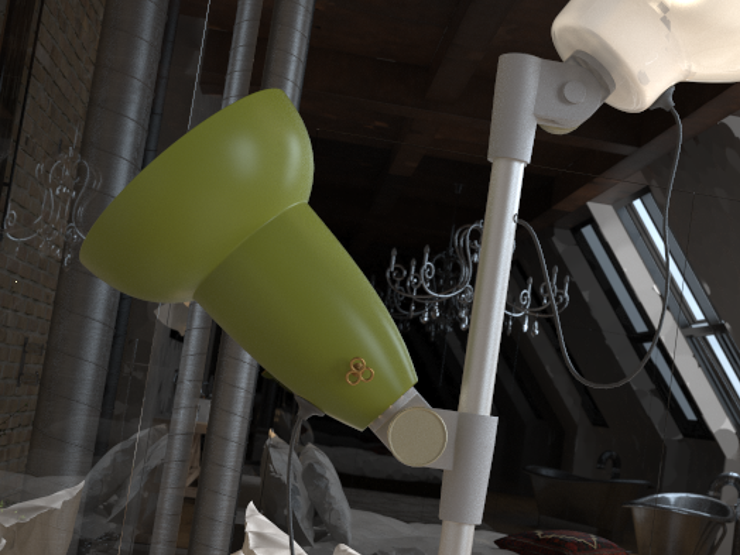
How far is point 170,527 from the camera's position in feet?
10.3

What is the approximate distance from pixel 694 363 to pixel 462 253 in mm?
950

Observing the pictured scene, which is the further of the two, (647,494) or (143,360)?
(647,494)

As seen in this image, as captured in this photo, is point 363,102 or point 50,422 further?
point 363,102

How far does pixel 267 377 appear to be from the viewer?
442 cm

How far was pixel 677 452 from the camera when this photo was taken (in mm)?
4494

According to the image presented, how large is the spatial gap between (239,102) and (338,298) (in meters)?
0.14

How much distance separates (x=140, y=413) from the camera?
2089 millimetres

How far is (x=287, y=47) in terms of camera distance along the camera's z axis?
427 centimetres

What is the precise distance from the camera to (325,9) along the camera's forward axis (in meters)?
4.55

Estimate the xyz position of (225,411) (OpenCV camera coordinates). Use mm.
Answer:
(-469, 440, 4158)

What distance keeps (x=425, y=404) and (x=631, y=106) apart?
261mm

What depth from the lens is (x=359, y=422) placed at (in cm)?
85

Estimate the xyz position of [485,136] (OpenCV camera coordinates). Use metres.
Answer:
(0.42, -0.51, 4.55)

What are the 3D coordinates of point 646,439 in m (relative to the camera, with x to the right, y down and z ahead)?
(1.01, 0.59, 4.49)

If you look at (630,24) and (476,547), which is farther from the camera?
(476,547)

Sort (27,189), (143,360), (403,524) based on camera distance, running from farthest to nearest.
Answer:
(403,524) > (143,360) > (27,189)

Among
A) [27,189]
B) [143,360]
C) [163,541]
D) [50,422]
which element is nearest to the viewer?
[27,189]

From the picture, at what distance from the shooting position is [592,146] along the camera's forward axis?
4570mm

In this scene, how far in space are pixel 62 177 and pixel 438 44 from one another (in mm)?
3528

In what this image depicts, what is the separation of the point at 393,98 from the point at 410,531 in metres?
1.55

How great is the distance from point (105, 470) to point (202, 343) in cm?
155

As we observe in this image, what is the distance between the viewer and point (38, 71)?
100cm
